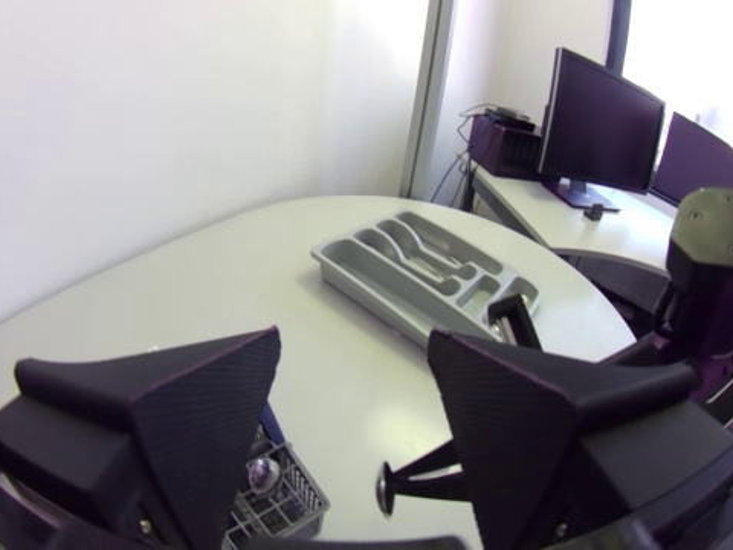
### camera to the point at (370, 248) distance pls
approx. 614 mm

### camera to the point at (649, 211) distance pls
approx. 1289 mm

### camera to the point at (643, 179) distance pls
approx. 1095 mm

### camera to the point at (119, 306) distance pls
approx. 486 mm

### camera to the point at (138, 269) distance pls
approx. 570 mm

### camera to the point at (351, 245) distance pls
approx. 631 mm

